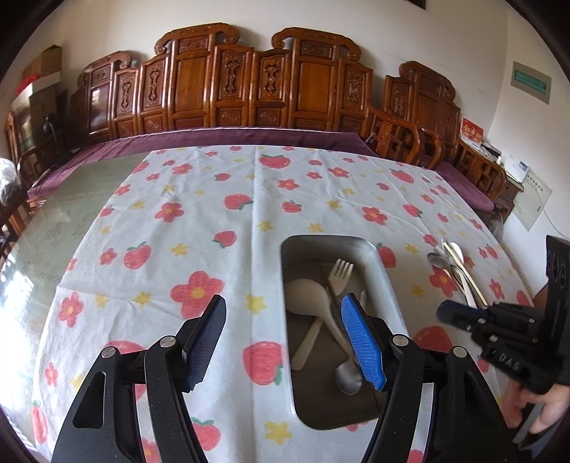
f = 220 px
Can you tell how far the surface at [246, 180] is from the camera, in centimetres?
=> I'd say 44.6 centimetres.
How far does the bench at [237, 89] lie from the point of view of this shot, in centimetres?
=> The bench at [237, 89] sits about 98.0 centimetres away.
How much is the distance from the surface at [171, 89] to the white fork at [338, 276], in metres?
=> Estimated: 1.348 metres.
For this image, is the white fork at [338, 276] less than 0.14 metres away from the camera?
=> No
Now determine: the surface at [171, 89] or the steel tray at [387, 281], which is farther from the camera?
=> the surface at [171, 89]
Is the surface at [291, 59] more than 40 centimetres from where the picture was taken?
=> Yes
